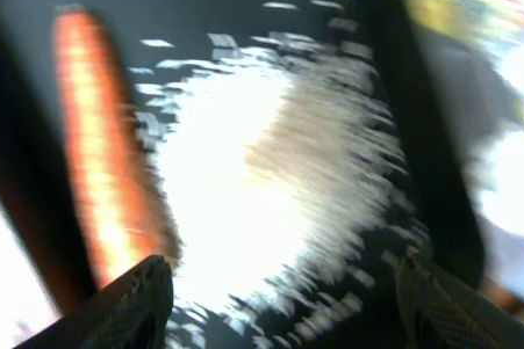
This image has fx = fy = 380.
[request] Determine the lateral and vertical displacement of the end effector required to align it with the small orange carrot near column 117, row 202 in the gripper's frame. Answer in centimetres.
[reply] left: 6.9, down: 2.1
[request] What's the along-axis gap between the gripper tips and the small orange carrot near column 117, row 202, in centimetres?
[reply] 6.1
